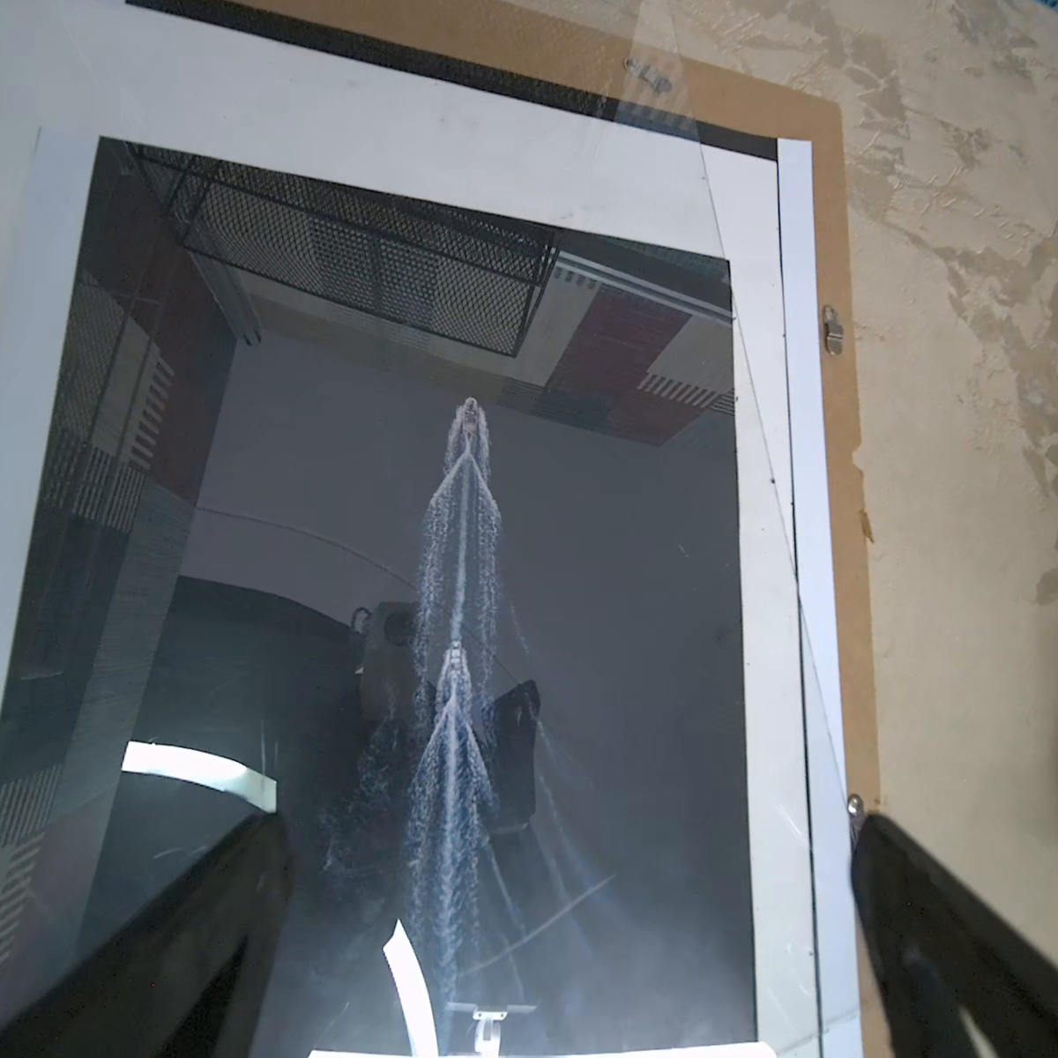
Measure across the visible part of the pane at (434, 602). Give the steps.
Actual size ≈ 23.8 cm
Opposite edges: (22, 596), (739, 607)
Apparent size = sqrt((739 - 22)^2 + (607 - 596)^2) = 717 px
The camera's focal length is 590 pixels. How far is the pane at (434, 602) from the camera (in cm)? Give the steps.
Distance from the camera = focal length * actual size / apparent size = 590 * 23.8 / 717 = 19.6 cm
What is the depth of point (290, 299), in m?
0.210
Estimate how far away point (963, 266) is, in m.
0.302
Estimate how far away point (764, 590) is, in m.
0.238
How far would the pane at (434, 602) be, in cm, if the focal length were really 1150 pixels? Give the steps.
Distance from the camera = focal length * actual size / apparent size = 1150 * 23.8 / 717 = 38.2 cm
